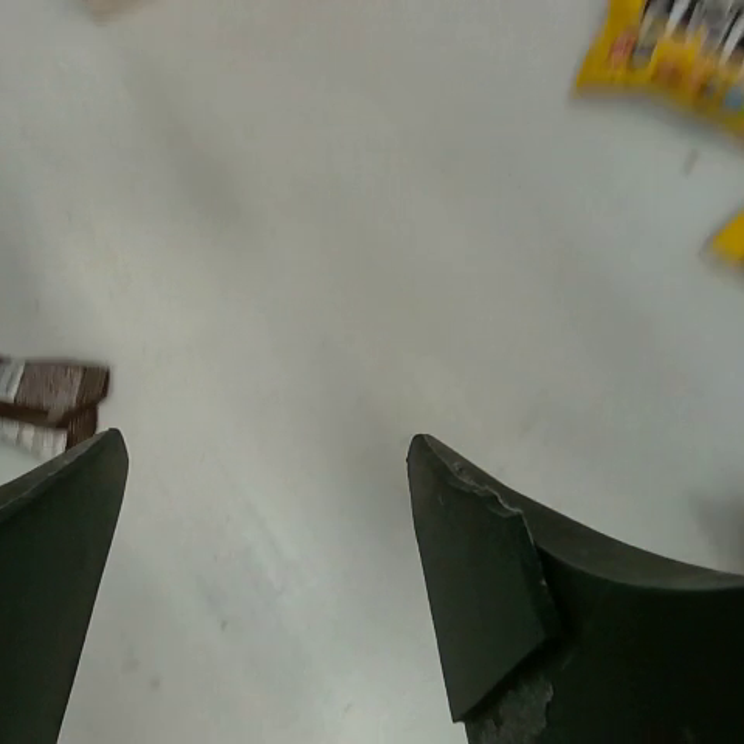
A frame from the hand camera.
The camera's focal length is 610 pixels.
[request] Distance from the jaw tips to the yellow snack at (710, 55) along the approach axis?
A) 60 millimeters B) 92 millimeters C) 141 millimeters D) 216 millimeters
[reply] D
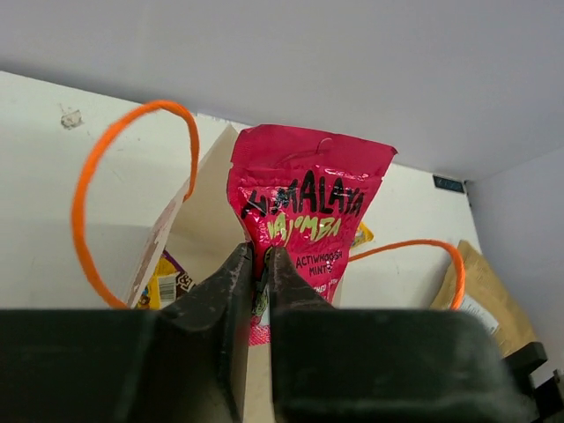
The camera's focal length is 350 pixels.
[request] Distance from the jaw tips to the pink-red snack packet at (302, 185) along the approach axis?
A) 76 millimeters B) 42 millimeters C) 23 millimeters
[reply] C
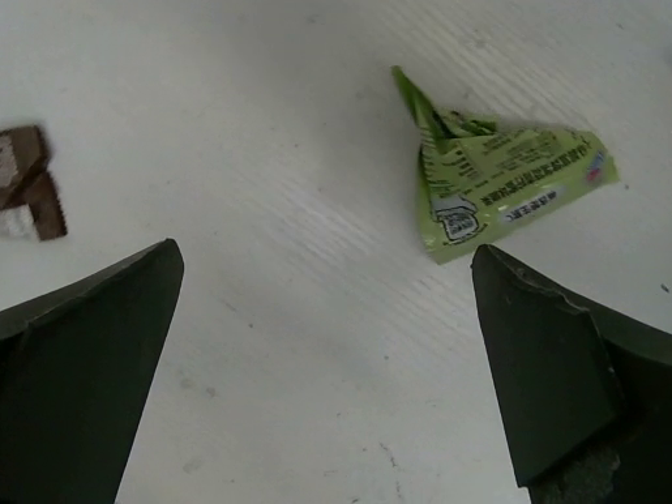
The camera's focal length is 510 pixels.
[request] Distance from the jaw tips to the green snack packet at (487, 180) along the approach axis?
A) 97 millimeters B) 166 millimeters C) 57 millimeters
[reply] C
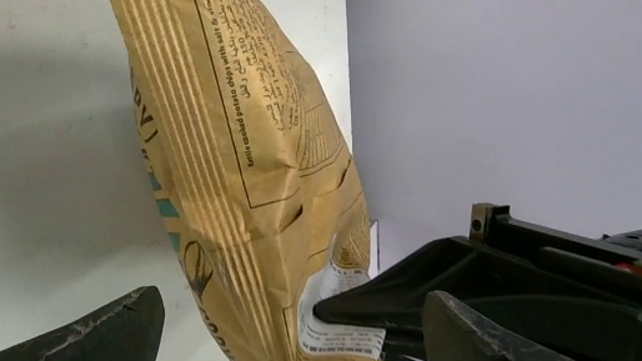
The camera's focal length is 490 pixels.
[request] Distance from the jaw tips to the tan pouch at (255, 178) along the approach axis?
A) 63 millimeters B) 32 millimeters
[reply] B
